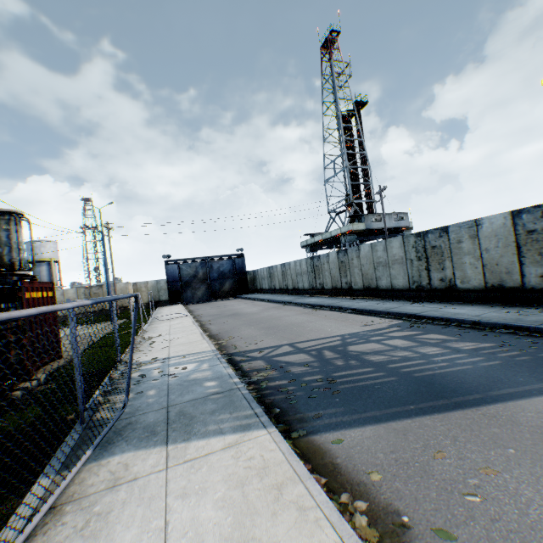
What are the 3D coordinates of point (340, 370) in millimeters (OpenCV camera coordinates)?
(1605, 2294, 6301)

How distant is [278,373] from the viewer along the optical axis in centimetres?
659

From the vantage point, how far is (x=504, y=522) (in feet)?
7.71

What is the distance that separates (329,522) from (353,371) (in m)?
4.05

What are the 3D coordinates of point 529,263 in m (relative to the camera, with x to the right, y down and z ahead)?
(9.00, -0.28, 9.49)

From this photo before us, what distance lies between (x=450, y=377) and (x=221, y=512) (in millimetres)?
4764

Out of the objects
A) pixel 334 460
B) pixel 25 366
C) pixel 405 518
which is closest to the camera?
pixel 405 518

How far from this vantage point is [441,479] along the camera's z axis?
9.44 ft

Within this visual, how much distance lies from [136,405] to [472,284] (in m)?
12.8

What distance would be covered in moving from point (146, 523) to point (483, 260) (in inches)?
513

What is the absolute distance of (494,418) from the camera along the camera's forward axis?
3.79 meters

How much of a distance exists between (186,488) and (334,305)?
13.7 metres

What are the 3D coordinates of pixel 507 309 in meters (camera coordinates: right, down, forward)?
(8.21, 1.31, 9.43)

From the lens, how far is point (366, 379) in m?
5.61

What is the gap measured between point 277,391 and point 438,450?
9.79ft

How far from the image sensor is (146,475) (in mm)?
3230

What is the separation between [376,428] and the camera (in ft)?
12.8

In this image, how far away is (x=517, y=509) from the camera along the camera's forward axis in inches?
96.4

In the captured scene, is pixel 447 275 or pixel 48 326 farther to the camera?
pixel 447 275

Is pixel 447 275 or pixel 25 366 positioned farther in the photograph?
pixel 447 275

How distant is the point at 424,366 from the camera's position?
233 inches

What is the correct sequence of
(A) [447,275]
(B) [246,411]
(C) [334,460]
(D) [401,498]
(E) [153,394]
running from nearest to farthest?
(D) [401,498]
(C) [334,460]
(B) [246,411]
(E) [153,394]
(A) [447,275]

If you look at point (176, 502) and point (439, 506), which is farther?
point (176, 502)
